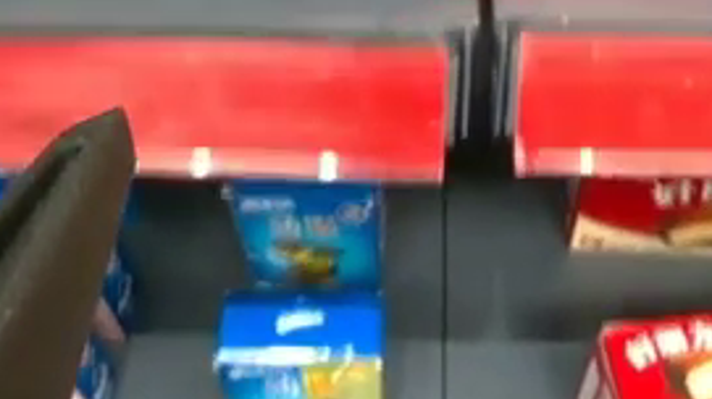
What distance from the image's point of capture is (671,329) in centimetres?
51.6

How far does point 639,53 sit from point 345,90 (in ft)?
0.284

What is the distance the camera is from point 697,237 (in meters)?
0.653

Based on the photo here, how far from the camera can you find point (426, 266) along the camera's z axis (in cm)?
68.7

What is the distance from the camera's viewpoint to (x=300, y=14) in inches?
10.21

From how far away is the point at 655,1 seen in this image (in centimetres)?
24.9

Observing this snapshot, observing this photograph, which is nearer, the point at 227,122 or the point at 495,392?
the point at 227,122

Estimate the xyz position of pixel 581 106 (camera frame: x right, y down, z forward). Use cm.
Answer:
(6.8, -2.8, 25.3)

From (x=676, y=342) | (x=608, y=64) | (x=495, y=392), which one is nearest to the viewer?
(x=608, y=64)

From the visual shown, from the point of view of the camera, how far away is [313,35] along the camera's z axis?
0.255 m

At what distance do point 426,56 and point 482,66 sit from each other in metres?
0.023

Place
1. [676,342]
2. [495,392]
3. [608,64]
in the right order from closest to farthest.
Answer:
[608,64], [676,342], [495,392]

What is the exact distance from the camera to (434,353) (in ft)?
2.125

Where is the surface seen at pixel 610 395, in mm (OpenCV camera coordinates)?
(156, 119, 519)

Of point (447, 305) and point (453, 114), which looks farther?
point (447, 305)

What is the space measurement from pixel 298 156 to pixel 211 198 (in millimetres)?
470

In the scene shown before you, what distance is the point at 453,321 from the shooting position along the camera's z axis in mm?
660

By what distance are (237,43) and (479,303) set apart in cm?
45.0

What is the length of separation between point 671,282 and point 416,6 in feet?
1.579

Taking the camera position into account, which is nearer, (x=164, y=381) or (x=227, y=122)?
(x=227, y=122)

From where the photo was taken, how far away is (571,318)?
65.3cm

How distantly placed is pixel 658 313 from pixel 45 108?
51.7 cm

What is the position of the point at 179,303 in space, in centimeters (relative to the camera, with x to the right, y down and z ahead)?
(-13.5, 8.0, 67.8)
